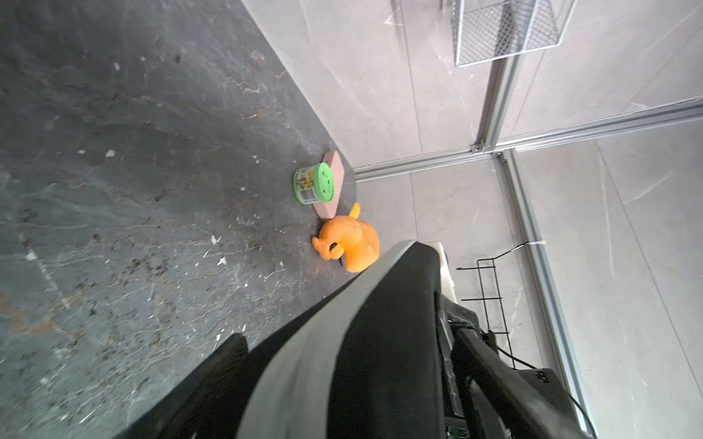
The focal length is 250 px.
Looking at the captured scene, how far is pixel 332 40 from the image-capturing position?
448 mm

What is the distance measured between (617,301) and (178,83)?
0.901 metres

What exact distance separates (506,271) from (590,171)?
0.334m

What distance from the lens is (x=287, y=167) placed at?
0.426 meters

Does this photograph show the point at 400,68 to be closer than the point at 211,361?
No

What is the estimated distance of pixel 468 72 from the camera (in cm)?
51.7

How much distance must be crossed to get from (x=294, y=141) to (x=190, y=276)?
29.2 cm

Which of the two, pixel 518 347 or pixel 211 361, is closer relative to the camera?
pixel 211 361

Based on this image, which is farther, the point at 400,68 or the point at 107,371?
the point at 400,68

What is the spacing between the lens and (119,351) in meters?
0.178

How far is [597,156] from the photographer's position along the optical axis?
659 mm

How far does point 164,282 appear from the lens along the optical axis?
21.3 centimetres

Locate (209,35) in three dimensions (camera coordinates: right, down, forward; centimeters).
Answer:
(-17.1, -19.8, 29.8)

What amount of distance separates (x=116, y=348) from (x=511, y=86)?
698 mm

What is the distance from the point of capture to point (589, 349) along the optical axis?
552mm

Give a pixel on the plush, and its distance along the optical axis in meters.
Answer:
(349, 244), 0.548 meters

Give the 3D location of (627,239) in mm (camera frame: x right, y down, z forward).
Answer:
(662, 67, 587)

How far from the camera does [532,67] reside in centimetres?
50.9
